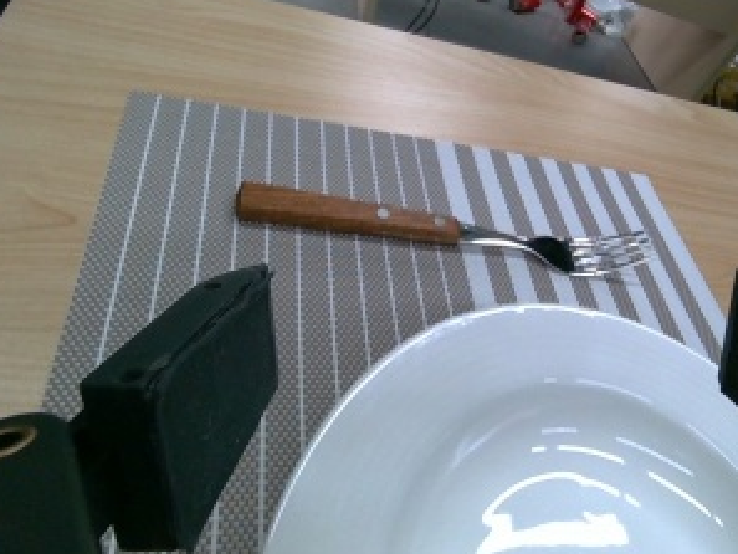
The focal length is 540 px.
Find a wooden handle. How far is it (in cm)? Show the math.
Location: (272, 204)
Edges: (237, 199), (458, 227)
Apparent size = sqrt((458 - 237)**2 + (227 - 199)**2) = 223 px
Physical size ~ 9.7 cm
Distance from the camera = focal length * physical size / apparent size = 540 * 9.7 / 223 = 23.5 cm
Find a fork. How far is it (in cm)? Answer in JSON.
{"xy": [592, 257], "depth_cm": 29.0}
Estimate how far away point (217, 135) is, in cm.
25.5
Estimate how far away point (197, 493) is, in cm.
6.8
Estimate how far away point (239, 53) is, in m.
0.298
